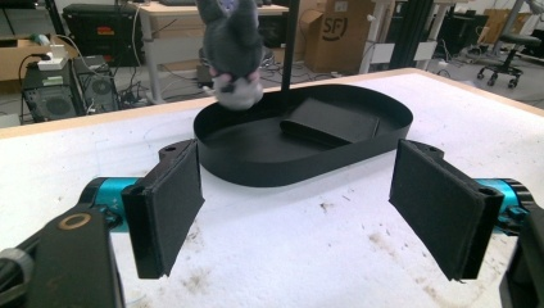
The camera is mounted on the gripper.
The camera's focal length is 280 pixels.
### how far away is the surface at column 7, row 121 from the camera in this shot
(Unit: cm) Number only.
123.6

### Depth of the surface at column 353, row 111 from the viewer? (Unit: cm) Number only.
43.4

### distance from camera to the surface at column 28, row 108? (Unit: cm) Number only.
115.0

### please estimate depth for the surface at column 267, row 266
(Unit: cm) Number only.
20.1

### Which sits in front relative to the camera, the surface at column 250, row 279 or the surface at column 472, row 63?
surface at column 250, row 279

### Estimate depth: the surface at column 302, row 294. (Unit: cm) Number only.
18.5

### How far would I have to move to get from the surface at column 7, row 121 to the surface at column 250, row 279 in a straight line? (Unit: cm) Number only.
158.5

